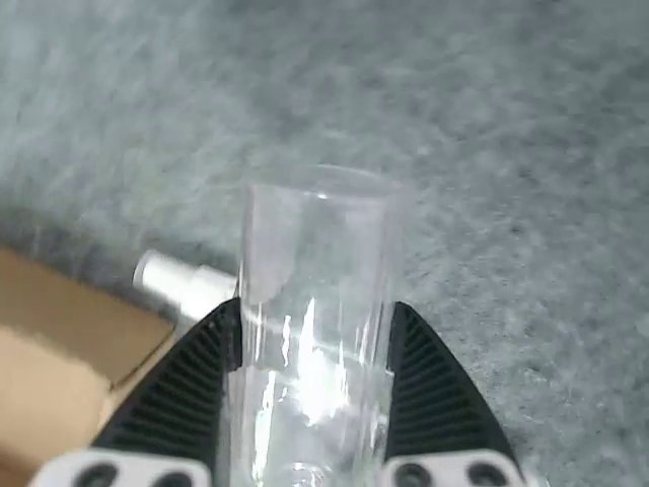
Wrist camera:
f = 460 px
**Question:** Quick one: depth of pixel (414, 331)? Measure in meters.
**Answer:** roughly 0.120 m

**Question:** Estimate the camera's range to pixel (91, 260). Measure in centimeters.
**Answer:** roughly 23.5 cm

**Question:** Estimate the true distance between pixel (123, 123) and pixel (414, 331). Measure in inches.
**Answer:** roughly 6.5 in

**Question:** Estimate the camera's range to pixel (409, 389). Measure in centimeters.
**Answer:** roughly 10.1 cm

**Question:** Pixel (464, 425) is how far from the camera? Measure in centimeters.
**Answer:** roughly 8.8 cm

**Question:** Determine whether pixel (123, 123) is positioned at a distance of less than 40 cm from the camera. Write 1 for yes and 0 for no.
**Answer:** 1

